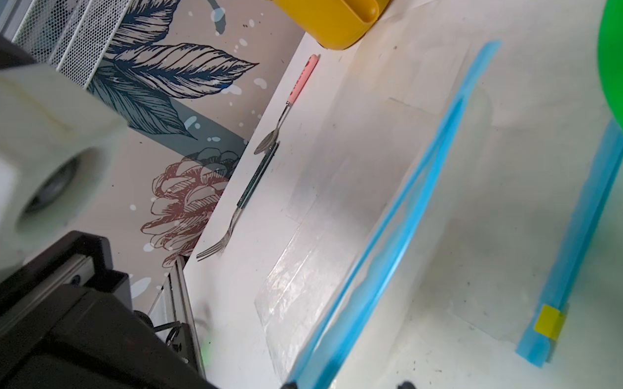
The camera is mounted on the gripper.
Query: Checking: how far is the spot at 539,199 from my camera right now? [millimetres]
Result: 187
Query: Which has the larger depth value, the spot at 236,174 or the spot at 535,334?
Result: spot at 236,174
Query: what is distance of the spot at 392,365 to the camera
[millimetres]
Result: 223
Query: How far off is the spot at 14,2 from whoever took this picture? [millimetres]
Result: 512
Query: how far away is the spot at 153,4 from the camera in this shot
[millimetres]
Result: 617
